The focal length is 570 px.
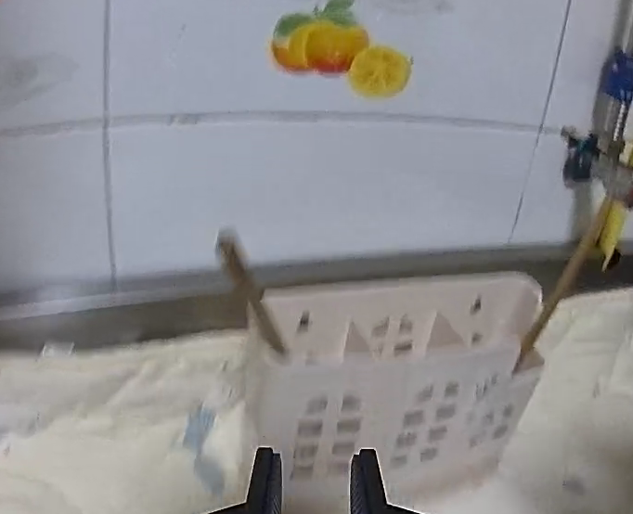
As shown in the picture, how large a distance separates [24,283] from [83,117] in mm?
121

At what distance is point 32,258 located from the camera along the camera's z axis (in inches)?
13.59

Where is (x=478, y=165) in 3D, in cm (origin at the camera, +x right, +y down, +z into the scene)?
(12.7, -7.4, 43.7)

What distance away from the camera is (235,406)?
1.314ft

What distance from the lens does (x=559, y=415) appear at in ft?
1.526

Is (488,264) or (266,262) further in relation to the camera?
(488,264)

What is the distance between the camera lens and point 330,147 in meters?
0.387

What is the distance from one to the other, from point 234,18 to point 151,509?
31.3cm

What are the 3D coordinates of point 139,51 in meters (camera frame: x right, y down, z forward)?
(-0.102, -0.122, 0.310)

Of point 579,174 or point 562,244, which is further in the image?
point 562,244

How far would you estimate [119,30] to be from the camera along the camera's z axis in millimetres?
299

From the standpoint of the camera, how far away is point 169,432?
38.3 cm

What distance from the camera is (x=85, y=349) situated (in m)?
0.349

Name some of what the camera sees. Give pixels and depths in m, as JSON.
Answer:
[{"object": "cloth", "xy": [13, 456], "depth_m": 0.336}, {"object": "white slotted utensil caddy", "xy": [394, 373], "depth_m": 0.290}]

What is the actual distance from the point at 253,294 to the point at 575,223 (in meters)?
0.392

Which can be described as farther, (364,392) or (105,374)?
(105,374)

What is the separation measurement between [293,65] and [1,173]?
0.193m

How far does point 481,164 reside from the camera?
17.29 inches
